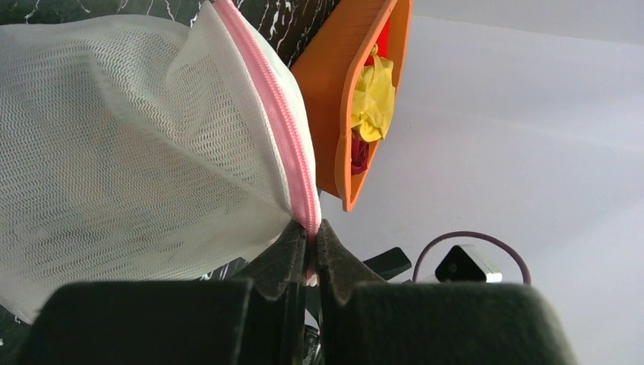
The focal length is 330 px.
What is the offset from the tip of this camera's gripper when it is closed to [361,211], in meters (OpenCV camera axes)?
(0.111, 0.043, 0.646)

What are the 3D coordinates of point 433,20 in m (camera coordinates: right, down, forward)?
(0.300, -0.424, 0.834)

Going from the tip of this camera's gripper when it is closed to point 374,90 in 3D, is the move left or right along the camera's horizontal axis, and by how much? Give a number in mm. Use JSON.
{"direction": "right", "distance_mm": 104}

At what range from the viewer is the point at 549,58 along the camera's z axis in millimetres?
750

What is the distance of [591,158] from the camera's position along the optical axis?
0.694 m

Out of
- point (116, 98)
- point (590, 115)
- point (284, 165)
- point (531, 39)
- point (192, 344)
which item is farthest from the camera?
point (531, 39)

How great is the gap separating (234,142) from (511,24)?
2.932 ft

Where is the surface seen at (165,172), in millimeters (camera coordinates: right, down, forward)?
(-68, -6, 147)

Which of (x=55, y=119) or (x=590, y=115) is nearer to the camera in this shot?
(x=55, y=119)

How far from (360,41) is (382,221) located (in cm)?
45.9

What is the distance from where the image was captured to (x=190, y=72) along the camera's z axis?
5.16 inches

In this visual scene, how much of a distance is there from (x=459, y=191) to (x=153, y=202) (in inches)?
28.43

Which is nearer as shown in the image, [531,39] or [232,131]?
[232,131]

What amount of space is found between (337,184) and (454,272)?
21.8cm

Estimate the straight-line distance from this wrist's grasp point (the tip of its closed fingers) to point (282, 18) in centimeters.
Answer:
33.8

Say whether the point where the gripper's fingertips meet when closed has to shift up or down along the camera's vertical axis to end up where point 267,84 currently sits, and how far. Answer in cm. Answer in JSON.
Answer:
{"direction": "up", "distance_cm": 5.2}

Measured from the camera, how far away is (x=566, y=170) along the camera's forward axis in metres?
0.702

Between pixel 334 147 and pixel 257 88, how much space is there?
13.28 inches

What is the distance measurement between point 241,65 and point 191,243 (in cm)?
8.6

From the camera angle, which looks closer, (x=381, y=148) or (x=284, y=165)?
(x=284, y=165)

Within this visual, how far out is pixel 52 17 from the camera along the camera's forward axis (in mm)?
174

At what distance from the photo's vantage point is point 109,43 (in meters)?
0.138

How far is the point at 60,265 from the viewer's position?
0.147m

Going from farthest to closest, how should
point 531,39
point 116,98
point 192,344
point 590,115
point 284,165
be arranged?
1. point 531,39
2. point 590,115
3. point 116,98
4. point 284,165
5. point 192,344

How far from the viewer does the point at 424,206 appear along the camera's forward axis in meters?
0.762

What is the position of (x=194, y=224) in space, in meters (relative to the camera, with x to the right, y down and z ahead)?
(-0.056, 0.018, 0.150)

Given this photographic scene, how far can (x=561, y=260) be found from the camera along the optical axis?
67.6 cm
